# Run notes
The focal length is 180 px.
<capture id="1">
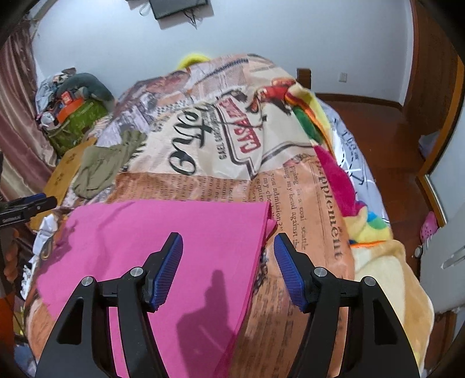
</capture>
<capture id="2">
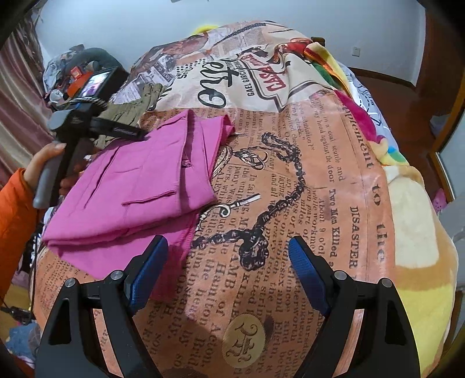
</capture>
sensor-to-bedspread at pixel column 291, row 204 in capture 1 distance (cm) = 23.4
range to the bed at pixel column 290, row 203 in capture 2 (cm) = 16.5
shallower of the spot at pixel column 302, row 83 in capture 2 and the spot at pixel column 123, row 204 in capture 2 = spot at pixel column 123, row 204 in capture 2
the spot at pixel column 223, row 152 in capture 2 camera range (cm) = 22.3
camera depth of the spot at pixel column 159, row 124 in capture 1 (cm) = 38.9
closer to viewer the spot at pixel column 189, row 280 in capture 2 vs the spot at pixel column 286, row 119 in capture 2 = spot at pixel column 189, row 280 in capture 2
